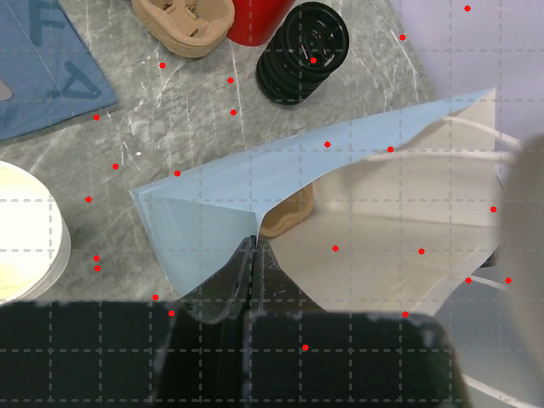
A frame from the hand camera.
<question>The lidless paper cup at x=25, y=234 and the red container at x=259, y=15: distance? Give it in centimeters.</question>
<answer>37.2</answer>
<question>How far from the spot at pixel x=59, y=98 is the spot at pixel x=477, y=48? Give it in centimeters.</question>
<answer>70.3</answer>
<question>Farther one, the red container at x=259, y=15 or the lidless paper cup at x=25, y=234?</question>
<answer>red container</answer>
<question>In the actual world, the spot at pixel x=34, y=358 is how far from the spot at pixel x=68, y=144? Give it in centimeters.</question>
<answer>39.7</answer>
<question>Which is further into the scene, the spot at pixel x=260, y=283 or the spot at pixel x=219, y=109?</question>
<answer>spot at pixel x=219, y=109</answer>
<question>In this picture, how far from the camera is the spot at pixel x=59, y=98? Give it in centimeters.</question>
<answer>36.0</answer>
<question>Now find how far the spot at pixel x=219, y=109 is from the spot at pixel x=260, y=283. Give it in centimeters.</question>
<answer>39.8</answer>
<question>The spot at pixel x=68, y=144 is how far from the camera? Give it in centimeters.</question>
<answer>36.3</answer>
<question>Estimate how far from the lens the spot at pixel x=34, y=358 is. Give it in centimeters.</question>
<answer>3.0</answer>
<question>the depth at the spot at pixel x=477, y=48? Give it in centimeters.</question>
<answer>62.7</answer>
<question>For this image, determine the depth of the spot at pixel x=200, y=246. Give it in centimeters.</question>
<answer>20.4</answer>
